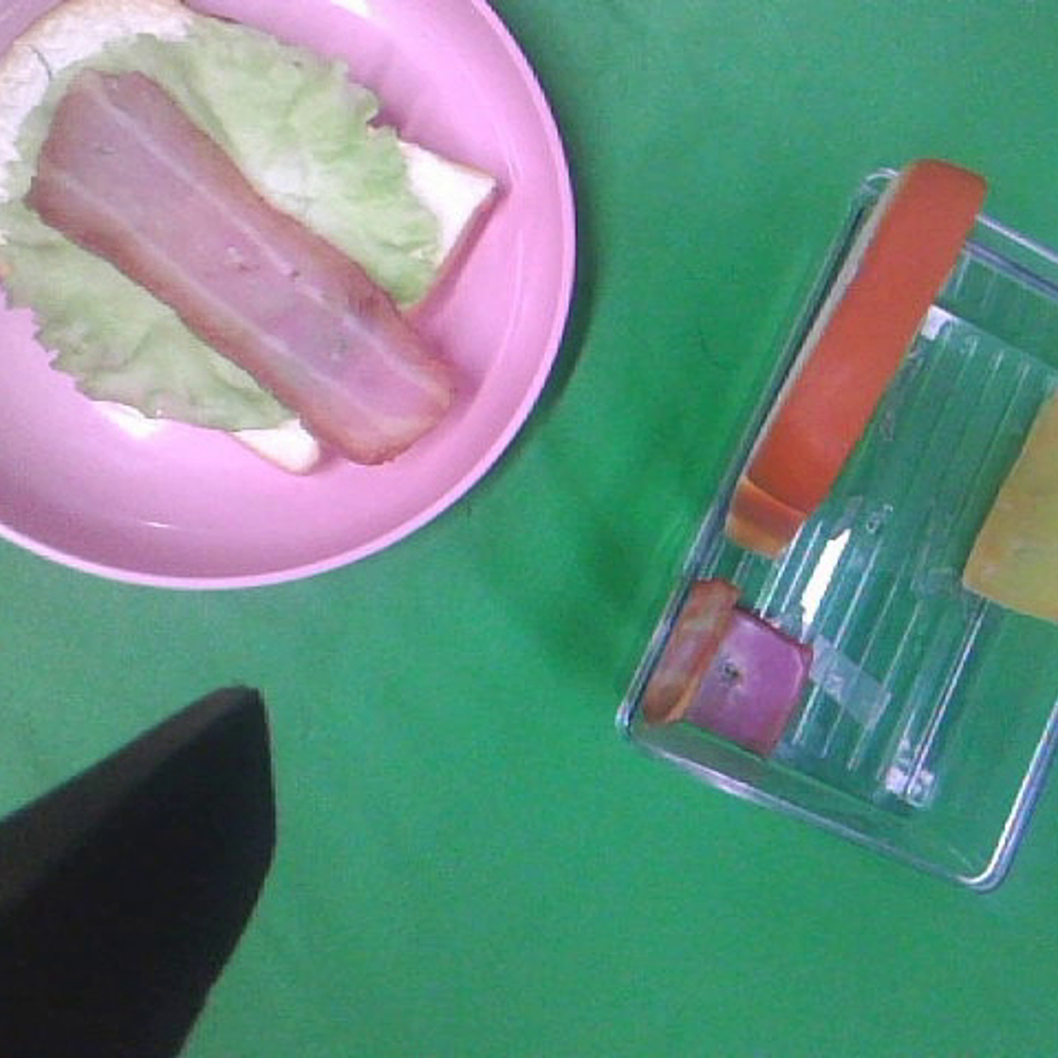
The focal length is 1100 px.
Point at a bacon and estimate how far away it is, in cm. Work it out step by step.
Location: (133, 181)
Edges: (58, 113), (415, 438)
Size in the image = √((415 - 58)² + (438 - 113)²) = 483 px
True size ≈ 13.4 cm
Distance = focal length × true size / size in the image = 1100 × 13.4 / 483 = 30.5 cm
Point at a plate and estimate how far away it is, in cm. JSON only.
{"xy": [170, 505], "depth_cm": 33.4}
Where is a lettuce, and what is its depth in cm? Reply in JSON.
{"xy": [283, 109], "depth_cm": 32.8}
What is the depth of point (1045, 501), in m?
0.397
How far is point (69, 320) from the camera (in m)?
0.315
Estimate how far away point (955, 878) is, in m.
0.355
